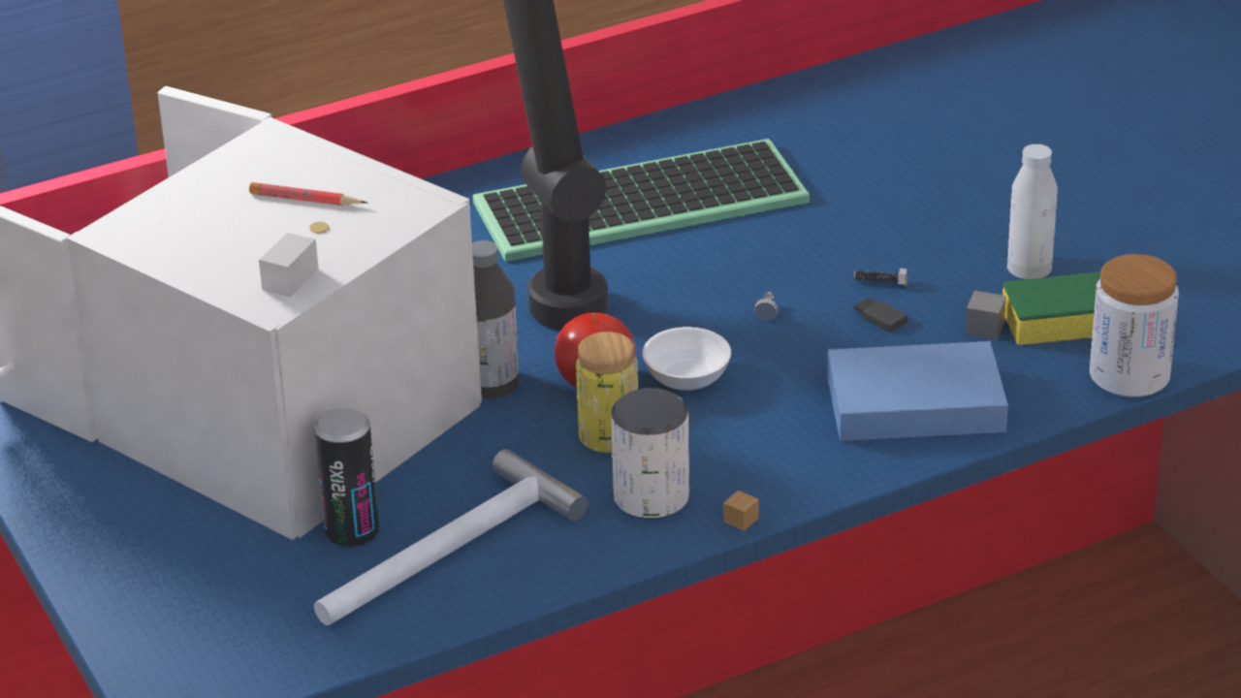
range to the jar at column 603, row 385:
2.9 m
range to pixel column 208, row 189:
3.0 m
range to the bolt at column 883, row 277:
3.2 m
